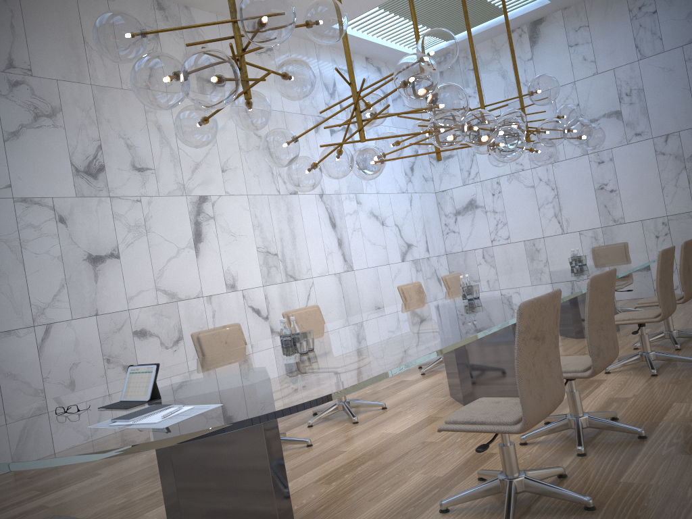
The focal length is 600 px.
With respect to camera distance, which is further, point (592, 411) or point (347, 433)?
point (347, 433)

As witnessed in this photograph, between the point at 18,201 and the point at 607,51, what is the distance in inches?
349

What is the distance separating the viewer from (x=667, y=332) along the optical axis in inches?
232

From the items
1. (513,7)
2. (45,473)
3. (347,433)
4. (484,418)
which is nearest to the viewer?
(484,418)

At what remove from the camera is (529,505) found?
2.87 m

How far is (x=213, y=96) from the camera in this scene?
2.77 m

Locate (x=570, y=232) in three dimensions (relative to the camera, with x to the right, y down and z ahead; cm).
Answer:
(390, -46, 1040)

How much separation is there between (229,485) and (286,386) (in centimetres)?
63

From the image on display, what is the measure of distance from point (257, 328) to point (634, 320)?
4606mm

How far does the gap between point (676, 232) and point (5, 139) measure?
9.21 metres

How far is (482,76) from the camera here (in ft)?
36.5

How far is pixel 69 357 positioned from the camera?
19.5 feet

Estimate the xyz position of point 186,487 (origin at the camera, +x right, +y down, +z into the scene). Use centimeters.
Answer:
(-71, 102, 267)

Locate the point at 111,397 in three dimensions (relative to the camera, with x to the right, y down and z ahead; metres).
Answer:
(-1.17, 0.69, 2.99)

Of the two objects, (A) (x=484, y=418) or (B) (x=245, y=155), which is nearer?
(A) (x=484, y=418)

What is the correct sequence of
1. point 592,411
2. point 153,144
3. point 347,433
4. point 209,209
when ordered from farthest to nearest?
point 209,209 > point 153,144 > point 347,433 > point 592,411

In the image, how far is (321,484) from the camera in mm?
3651

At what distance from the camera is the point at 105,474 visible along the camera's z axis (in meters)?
4.73

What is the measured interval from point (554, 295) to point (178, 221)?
531 centimetres

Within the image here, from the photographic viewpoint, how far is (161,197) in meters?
7.04

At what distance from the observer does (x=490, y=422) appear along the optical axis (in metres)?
2.77

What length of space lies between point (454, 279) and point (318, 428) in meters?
3.34
